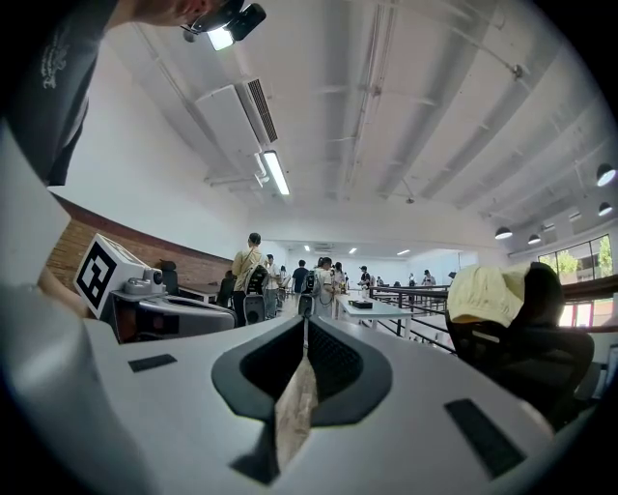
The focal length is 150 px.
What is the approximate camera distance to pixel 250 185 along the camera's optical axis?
134.29 inches

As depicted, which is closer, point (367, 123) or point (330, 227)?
point (367, 123)

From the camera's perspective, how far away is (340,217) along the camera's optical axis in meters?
4.207

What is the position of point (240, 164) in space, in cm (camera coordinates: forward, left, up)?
(258.6, 136.8, 163.8)

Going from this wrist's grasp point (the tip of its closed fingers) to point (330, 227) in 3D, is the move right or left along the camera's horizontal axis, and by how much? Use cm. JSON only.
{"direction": "right", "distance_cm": 66.3}

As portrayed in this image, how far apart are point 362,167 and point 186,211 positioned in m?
3.855

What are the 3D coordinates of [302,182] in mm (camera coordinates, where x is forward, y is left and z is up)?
(3626, 147, 1653)

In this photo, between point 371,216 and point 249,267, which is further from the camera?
point 371,216

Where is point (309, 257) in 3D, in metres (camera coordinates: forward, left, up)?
(5.240, -0.041, -0.439)

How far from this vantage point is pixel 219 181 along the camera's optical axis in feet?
8.734

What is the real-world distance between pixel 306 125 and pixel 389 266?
17.569 feet

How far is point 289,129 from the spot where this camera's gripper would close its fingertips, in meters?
2.931

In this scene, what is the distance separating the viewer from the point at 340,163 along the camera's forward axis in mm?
2905

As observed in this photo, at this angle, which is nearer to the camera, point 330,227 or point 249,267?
point 249,267

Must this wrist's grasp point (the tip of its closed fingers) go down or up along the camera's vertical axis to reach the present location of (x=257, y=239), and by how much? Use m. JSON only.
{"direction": "up", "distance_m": 0.154}

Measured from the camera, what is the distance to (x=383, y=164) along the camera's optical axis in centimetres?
288.6

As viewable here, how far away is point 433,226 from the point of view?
3.775 metres

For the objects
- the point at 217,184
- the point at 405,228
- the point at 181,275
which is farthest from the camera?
the point at 405,228

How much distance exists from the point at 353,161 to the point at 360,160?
0.394 m

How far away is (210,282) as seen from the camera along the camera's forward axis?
2985mm

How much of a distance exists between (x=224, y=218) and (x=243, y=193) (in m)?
0.945

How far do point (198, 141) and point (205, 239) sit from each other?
6.432ft

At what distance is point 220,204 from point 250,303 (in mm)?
2589

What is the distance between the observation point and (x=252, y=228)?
440.2cm

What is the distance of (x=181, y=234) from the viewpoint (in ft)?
7.140

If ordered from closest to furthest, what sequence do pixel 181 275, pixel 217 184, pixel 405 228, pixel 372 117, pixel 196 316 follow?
1. pixel 196 316
2. pixel 372 117
3. pixel 181 275
4. pixel 217 184
5. pixel 405 228

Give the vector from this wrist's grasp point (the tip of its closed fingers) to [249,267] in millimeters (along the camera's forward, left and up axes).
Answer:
(1880, 832, -259)
